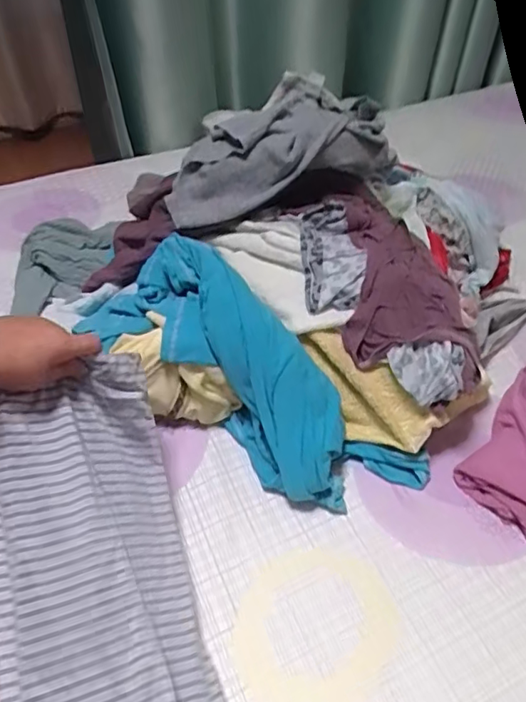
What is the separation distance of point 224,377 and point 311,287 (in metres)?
0.159

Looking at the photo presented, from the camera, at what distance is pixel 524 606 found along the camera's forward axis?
22.98 inches

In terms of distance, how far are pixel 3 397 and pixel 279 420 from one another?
28.8 centimetres

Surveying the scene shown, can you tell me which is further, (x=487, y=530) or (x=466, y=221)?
(x=466, y=221)

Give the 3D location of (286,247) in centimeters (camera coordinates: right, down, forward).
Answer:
(3.1, -13.6, 73.6)

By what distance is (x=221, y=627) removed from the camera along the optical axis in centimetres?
56.5

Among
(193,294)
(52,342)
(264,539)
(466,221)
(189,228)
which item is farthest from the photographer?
(466,221)

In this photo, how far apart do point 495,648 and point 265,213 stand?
0.579 meters

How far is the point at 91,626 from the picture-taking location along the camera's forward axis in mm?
482

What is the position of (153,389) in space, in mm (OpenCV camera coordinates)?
(-134, 48, 685)

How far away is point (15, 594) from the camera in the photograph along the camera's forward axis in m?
0.482

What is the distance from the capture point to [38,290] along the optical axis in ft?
2.920

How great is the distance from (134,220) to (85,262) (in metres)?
0.120

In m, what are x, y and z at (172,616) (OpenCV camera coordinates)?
(-0.085, 0.249, 0.526)

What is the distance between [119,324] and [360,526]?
1.286ft

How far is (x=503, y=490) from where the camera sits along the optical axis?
0.641 metres

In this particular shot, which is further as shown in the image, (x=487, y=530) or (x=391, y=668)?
(x=487, y=530)

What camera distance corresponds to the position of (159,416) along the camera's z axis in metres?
0.725

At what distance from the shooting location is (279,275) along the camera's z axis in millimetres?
735

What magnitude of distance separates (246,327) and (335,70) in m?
1.116

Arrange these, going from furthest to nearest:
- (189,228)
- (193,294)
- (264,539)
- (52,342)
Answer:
(189,228), (193,294), (264,539), (52,342)

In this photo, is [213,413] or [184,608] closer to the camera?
[184,608]

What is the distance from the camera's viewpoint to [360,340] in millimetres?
675
